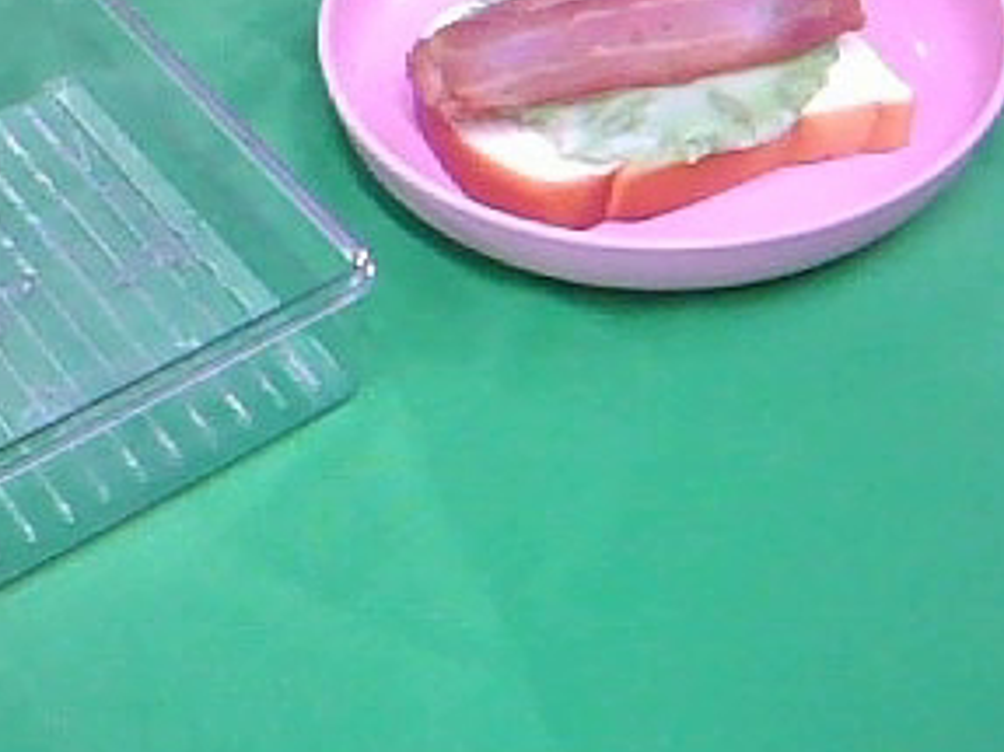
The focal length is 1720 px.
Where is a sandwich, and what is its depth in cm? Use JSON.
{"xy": [631, 75], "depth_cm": 51.1}
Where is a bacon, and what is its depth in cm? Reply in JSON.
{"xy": [515, 57], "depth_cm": 51.6}
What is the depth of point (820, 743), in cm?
40.6
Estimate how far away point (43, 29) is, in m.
0.553
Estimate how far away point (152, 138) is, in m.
0.532
